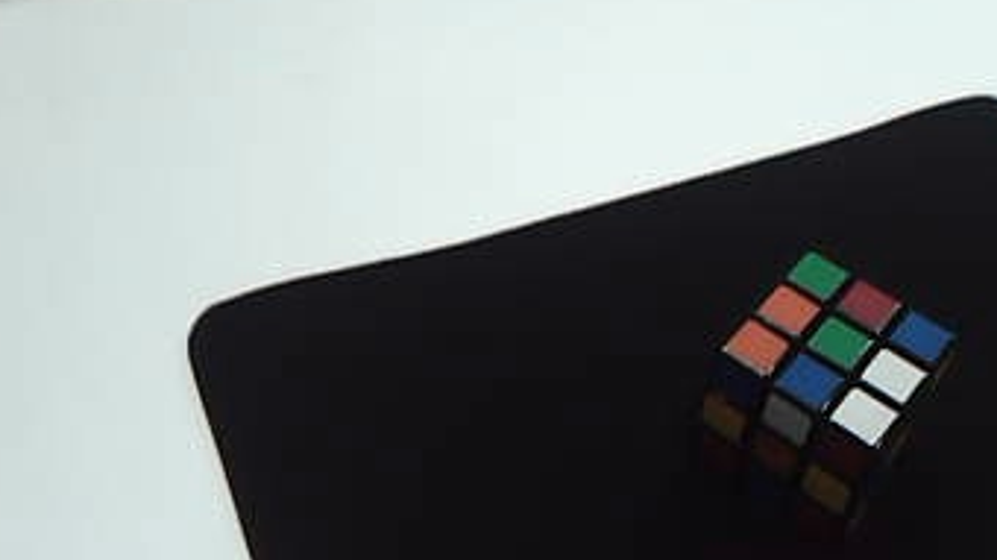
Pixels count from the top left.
(1) Edge to edge, how wide is the cube near (828, 370)? (in inches) Digits only.
Solution: 2.4
(2) Find the distance between the cube near (828, 370) and the camera. (in inches) Digits only.
Solution: 16.0
